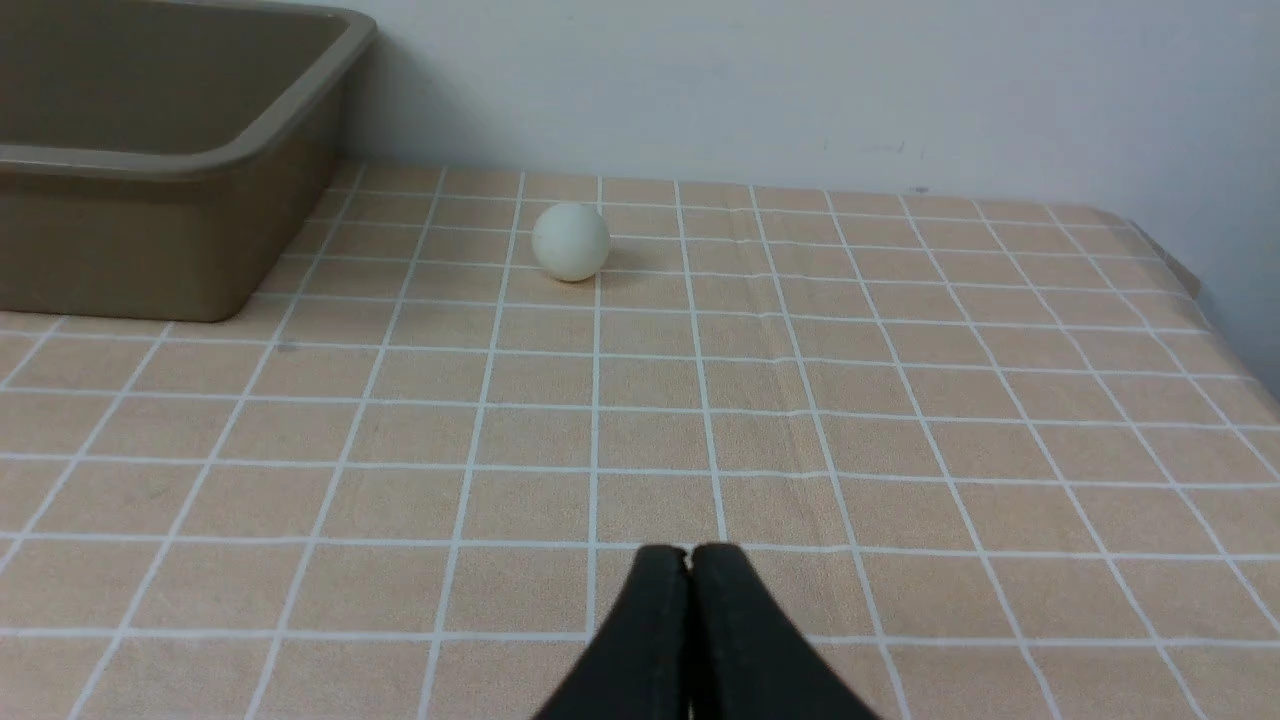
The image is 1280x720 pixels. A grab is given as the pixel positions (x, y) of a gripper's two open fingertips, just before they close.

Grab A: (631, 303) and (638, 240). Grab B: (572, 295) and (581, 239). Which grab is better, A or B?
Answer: B

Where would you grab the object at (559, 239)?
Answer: [[523, 241], [593, 296]]

